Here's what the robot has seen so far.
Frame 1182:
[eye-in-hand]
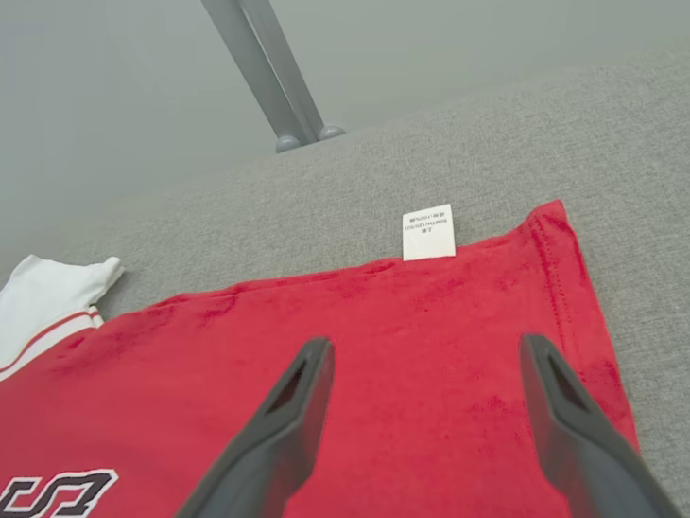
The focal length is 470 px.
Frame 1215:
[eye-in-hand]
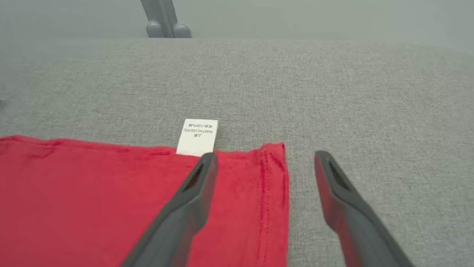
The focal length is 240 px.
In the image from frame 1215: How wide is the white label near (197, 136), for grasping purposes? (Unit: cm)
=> 2.7 cm
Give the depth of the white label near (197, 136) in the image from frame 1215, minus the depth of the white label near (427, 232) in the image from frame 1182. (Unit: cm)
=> -5.2 cm
